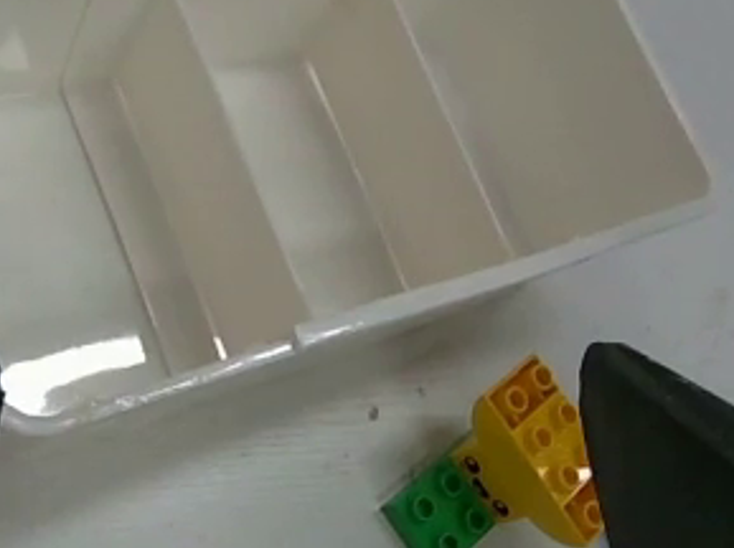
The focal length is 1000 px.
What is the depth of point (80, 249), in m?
0.341
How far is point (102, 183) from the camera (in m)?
0.353
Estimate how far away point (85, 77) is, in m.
0.358
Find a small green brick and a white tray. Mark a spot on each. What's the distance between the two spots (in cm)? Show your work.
Small green brick: pixel (440, 521), depth ~ 35.9 cm
White tray: pixel (191, 143), depth ~ 33.0 cm
Gap in the image plane ~ 15.9 cm
Depth gap = 35.9 - 33.0 = 2.9 cm
Straight-line distance = sqrt(gap in the image plane**2 + depth gap**2) = sqrt(15.9**2 + 2.9**2) = 16.2 cm
